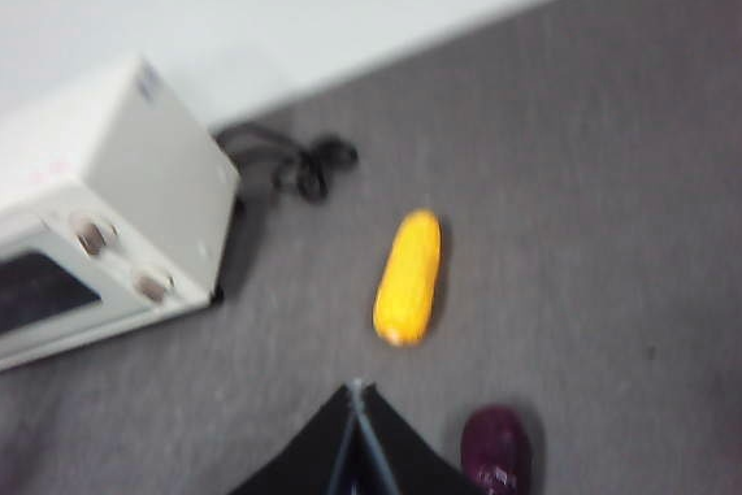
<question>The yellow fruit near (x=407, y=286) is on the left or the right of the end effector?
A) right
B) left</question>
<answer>A</answer>
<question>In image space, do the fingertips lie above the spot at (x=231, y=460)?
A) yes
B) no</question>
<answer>A</answer>
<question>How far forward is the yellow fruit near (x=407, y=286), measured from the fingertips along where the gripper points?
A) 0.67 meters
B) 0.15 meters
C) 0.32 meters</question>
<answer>C</answer>
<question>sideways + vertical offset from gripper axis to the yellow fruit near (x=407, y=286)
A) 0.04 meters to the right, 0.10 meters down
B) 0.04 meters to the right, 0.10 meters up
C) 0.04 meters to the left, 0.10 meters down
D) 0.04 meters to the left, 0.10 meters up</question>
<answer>A</answer>
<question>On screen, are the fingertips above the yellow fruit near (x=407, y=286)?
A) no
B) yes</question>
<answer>A</answer>
